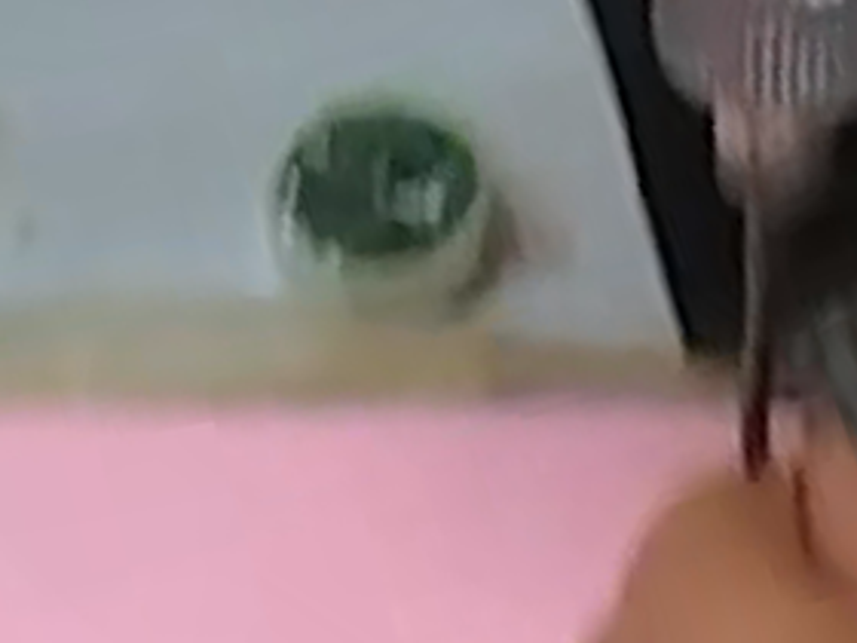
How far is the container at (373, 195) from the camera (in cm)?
35.3
